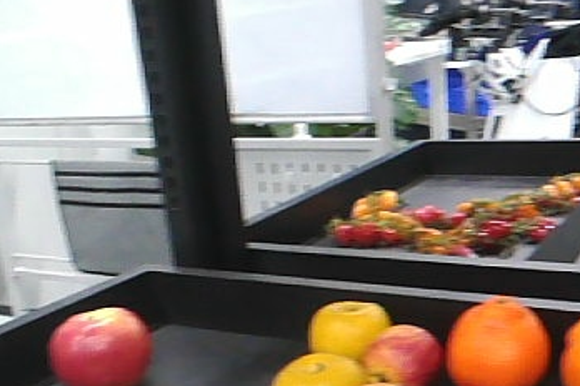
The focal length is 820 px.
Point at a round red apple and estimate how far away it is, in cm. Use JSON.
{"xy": [99, 351], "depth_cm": 79.4}
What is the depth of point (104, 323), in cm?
81.0
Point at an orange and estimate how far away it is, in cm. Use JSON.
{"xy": [499, 340], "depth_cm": 72.0}
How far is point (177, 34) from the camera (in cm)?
94.8
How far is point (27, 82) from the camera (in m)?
2.133
